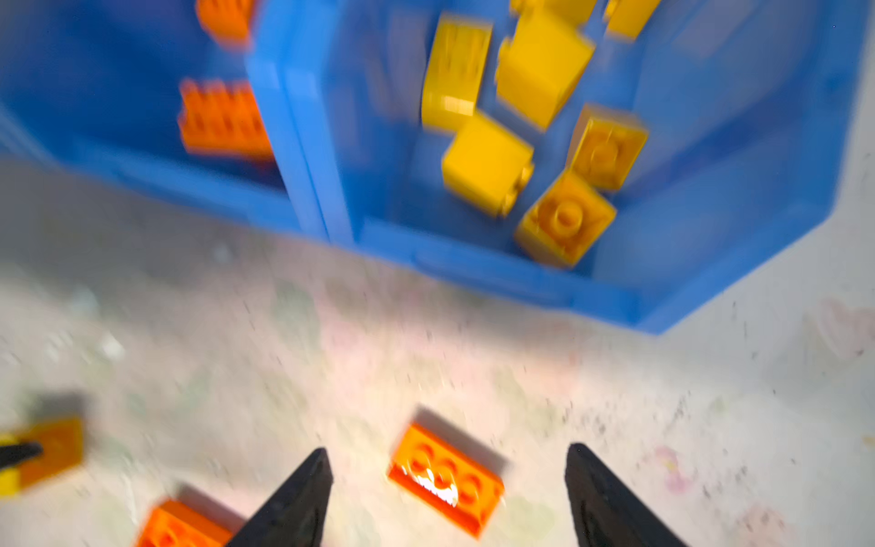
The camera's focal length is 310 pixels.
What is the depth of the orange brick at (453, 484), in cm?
17.8
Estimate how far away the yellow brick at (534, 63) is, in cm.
17.3
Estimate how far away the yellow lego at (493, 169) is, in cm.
16.8
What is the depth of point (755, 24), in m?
0.110
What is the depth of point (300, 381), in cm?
20.3
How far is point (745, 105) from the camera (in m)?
0.106
